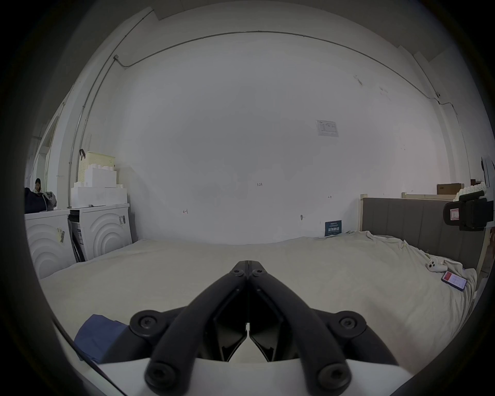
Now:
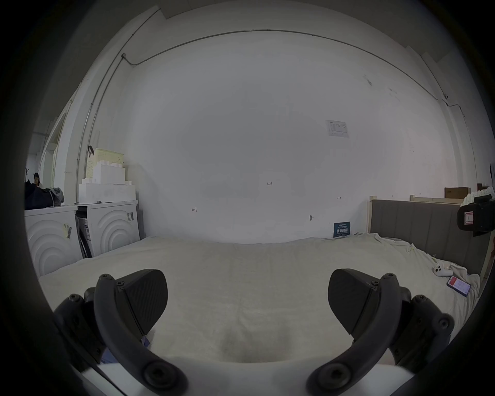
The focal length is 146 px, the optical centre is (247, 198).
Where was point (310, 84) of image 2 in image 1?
[300, 84]
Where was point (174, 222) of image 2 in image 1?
[166, 225]
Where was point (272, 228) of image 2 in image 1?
[263, 229]
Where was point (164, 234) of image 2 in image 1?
[156, 236]
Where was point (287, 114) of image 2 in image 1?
[277, 115]
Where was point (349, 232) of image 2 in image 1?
[341, 231]
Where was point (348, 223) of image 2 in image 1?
[339, 222]
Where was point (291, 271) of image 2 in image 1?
[282, 271]
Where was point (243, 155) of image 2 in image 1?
[233, 156]
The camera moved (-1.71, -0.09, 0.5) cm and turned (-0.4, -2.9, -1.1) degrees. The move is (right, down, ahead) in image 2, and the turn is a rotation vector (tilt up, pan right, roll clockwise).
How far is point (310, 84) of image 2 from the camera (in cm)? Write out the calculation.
Match in image 1: (300, 84)
Lens distortion: too large to triangulate
Estimated depth ≈ 109.4 cm
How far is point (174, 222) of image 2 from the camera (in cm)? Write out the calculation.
Match in image 1: (166, 225)
Lens distortion: too large to triangulate
Estimated depth ≈ 124.5 cm
